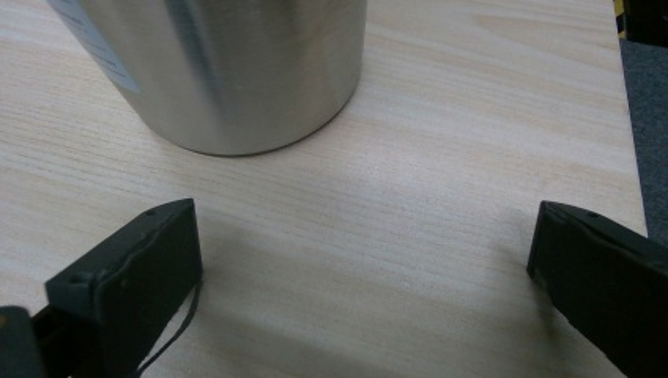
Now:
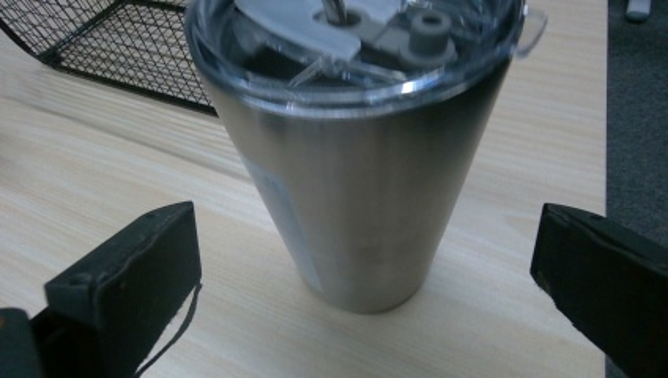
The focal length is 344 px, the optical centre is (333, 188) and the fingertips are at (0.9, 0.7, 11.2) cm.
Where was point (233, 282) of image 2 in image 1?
[12, 136]
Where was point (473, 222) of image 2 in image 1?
[424, 25]
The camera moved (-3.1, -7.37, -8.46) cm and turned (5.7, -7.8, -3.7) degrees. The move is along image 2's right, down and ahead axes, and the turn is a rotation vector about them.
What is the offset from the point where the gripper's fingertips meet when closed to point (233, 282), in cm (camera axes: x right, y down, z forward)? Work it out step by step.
Match in image 1: (12, 136)
Lens distortion: small
With the camera's turn undone = (12, 136) rotated by (-5.7, 7.8, 3.7) degrees = (96, 157)
Disparity in x = 96 − 233 = -137 px
Pixels from centre = 96 − 333 = -237 px
Depth = (focal length × move right − pixels from centre × move ahead) / disparity = (344 × (-3.1) − (-237) × (-8.46)) / (-137) = (-1066.4 − 2005.02) / (-137) = -3071.42 / (-137) = 22.4 cm
Right of the camera = (x − centre x) × depth / focal length = (233 − 333) × 22.4 / 344 = -6.5 cm
Down from the camera = (y − centre y) × depth / focal length = (282 − 188) × 22.4 / 344 = 6.1 cm
From the fingertips = (right, down, depth) − fingertips = (-6.5, 6.1, 22.4) − (0.9, 0.7, 11.2) = (-7.4, 5.4, 11.2) cm
Is that point where the fingertips would close? no
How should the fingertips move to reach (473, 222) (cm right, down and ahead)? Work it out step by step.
Match in image 1: (424, 25)
Lens distortion: small
With the camera's turn undone = (424, 25) rotated by (-5.7, 7.8, 3.7) degrees = (481, 66)
Disparity in y = 66 − 222 = -156 px
Pixels from centre = 66 − 188 = -122 px
Depth = (focal length × move down − pixels from centre × move ahead) / disparity = (344 × (-7.37) − (-122) × (-8.46)) / (-156) = (-2535.28 − 1032.12) / (-156) = -3567.4 / (-156) = 22.9 cm
Right of the camera = (x − centre x) × depth / focal length = (473 − 333) × 22.9 / 344 = 9.3 cm
Down from the camera = (y − centre y) × depth / focal length = (222 − 188) × 22.9 / 344 = 2.3 cm
From the fingertips = (right, down, depth) − fingertips = (9.3, 2.3, 22.9) − (0.9, 0.7, 11.2) = (8.4, 1.6, 11.7) cm
Is that point where the fingertips would close? no
